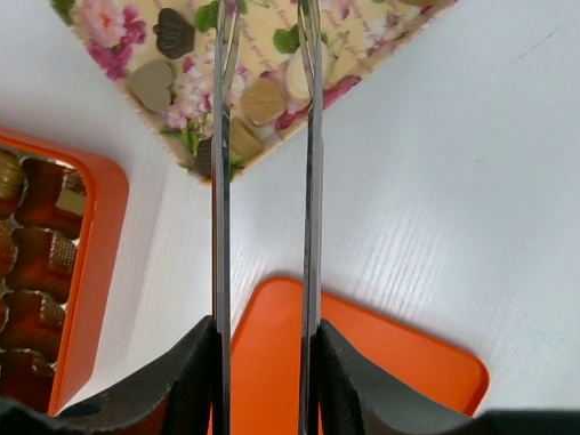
If I add a logo on one half, which half keeps it off the part of the box at pixel 95,263, left or right?

Right

Would the NumPy slice img[:, :img.shape[1] // 2] include the part of the box at pixel 95,263?

Yes

